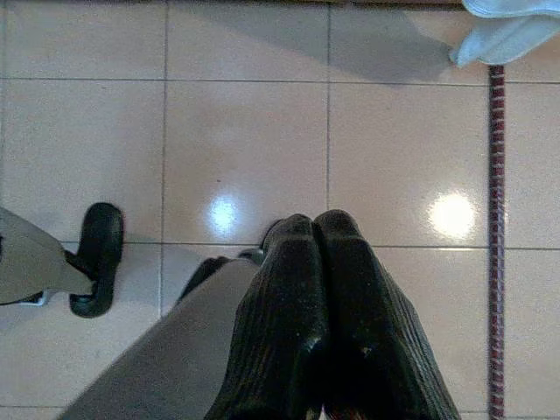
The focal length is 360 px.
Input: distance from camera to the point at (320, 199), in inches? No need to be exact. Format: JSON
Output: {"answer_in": 25}
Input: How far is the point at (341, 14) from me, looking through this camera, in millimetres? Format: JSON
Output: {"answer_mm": 638}
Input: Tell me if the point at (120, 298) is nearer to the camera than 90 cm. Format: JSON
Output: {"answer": true}
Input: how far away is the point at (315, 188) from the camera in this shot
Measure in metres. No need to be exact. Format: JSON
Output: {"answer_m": 0.64}
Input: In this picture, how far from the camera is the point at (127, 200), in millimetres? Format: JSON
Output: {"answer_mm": 639}
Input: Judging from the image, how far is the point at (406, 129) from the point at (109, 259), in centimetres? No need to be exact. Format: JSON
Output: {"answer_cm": 58}
